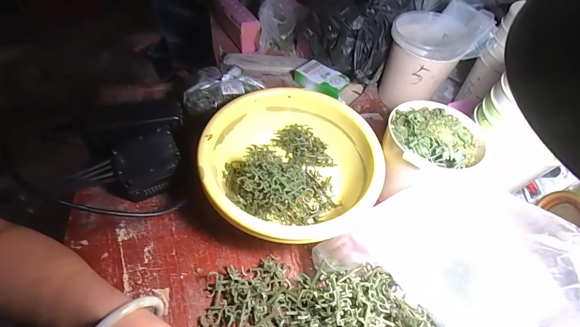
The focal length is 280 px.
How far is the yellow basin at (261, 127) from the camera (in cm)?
38.4
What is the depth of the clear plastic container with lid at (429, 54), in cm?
50.8
